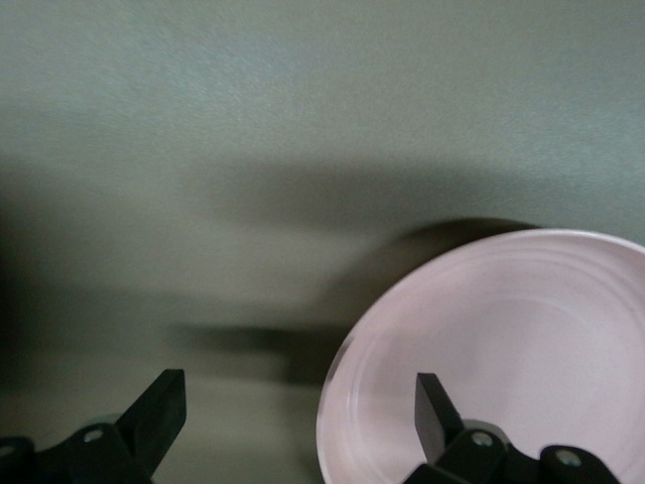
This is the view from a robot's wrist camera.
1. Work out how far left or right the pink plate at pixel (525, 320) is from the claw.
4.4 inches right
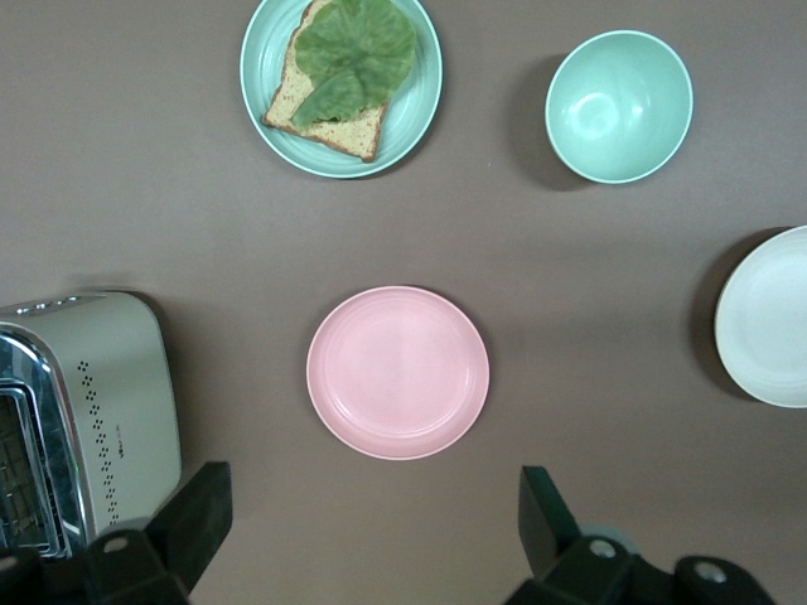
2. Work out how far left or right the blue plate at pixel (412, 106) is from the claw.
0.6 inches right
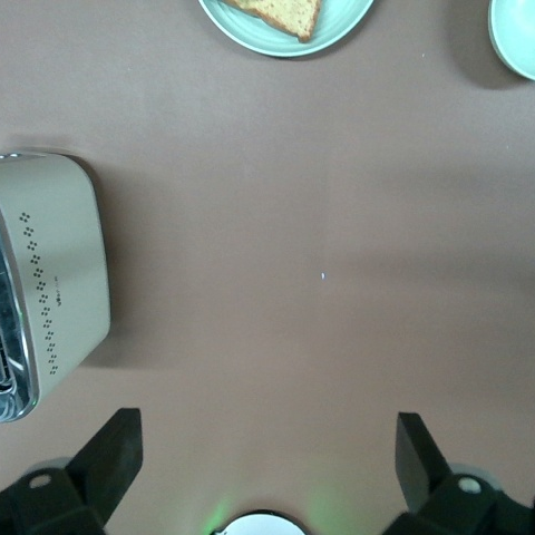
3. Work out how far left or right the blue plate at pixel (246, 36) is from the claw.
1.7 inches left
